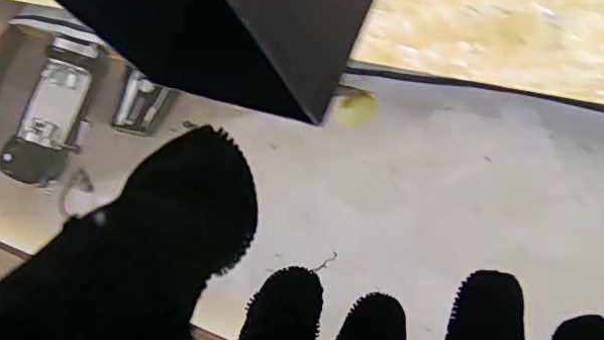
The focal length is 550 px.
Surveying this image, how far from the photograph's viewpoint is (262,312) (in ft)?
0.45

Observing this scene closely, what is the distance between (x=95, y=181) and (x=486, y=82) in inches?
20.01

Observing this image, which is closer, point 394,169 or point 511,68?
point 511,68

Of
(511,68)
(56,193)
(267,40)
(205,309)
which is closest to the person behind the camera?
(267,40)

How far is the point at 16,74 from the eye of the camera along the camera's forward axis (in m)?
0.88

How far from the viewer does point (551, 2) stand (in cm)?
39.8

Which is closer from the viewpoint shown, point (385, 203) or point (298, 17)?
point (298, 17)

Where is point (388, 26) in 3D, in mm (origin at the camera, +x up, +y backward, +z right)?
(121, -504, 74)

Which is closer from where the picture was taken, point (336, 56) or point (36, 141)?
point (336, 56)

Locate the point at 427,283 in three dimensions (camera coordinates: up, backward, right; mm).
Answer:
(-106, -508, 117)

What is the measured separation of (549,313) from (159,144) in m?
0.51

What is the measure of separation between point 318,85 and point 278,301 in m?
0.21

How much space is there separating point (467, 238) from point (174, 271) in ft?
1.58

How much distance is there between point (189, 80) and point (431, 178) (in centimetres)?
27.8

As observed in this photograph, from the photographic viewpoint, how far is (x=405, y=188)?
0.56 metres

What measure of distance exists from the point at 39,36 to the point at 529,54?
2.431 ft

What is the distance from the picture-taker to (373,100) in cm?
62.1

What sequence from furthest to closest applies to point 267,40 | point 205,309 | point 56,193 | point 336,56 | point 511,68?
point 56,193
point 205,309
point 511,68
point 336,56
point 267,40

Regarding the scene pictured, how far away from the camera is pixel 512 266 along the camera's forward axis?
0.50 meters

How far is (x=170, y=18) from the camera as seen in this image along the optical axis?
1.247ft

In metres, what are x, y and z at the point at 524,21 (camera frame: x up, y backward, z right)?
(0.105, -0.427, 0.162)

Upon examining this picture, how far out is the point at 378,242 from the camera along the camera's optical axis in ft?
1.77

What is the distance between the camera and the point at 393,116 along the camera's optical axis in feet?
1.98
